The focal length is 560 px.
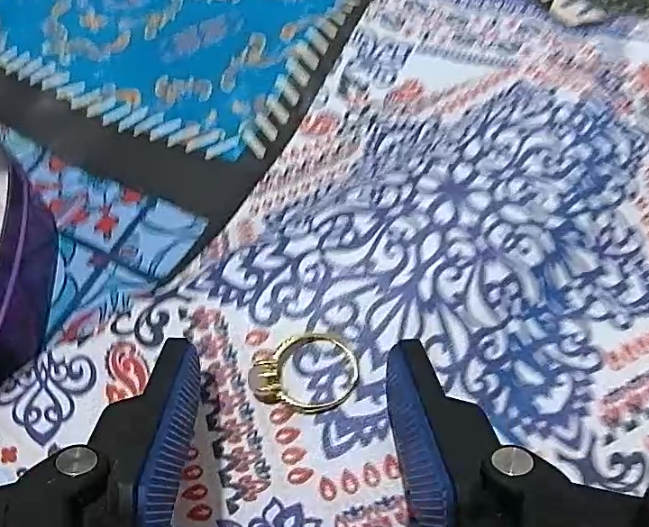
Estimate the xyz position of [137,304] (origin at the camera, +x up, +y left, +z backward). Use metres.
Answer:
(-0.012, 0.052, -0.149)

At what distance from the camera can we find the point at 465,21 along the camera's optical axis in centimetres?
24.4

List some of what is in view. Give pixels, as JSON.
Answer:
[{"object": "gold ring", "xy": [311, 372]}]

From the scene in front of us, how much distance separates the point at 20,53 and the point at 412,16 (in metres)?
0.20

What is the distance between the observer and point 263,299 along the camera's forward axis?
0.14m

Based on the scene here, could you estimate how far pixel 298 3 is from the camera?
262mm

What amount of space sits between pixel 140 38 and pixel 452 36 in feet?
0.52

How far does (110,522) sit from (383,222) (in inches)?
4.03

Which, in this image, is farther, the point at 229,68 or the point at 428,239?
the point at 229,68

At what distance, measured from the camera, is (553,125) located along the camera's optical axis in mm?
160

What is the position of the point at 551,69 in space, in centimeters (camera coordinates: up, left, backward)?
(7.0, -8.6, -18.7)

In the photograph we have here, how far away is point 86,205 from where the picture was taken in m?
0.21

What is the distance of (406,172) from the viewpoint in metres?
0.16

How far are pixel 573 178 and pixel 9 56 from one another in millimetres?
271

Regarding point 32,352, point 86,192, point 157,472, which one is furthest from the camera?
point 86,192

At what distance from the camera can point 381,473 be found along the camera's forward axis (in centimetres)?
11.9

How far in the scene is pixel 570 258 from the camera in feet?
0.47

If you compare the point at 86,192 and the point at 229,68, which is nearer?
the point at 86,192
